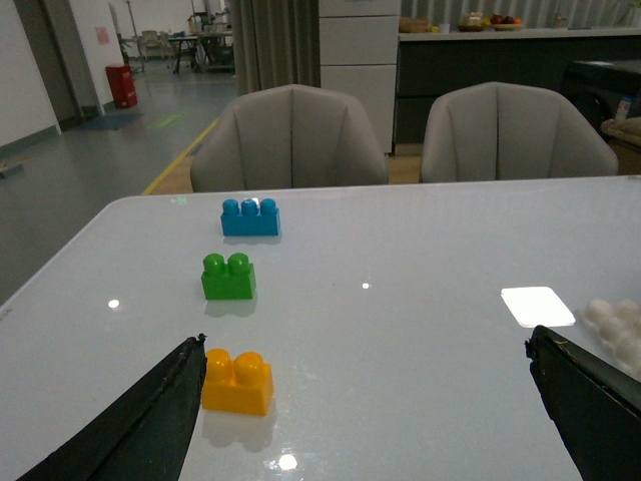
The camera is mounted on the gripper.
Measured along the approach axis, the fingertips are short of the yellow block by 177 mm.
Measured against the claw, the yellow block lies left.
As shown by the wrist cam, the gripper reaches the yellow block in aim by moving down.
